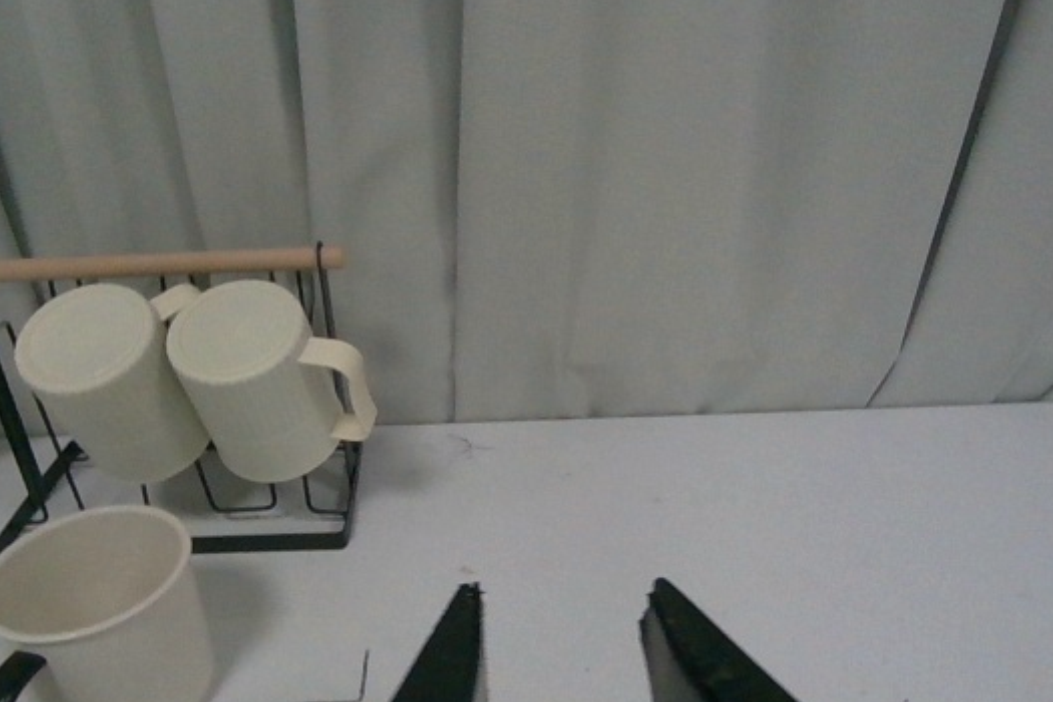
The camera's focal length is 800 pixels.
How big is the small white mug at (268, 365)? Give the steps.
Actual size ≈ 11.8 cm
Edges: (225, 283), (320, 464)
Size in the image = √((320 - 225)² + (464 - 283)²) = 204 px
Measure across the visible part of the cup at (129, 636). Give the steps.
Actual size ≈ 8.8 cm
Edges: (8, 659), (205, 622)
Size in the image = √((205 - 8)² + (659 - 622)²) = 200 px
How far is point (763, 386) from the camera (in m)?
0.626
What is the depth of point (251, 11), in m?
0.441
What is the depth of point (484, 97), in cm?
47.4
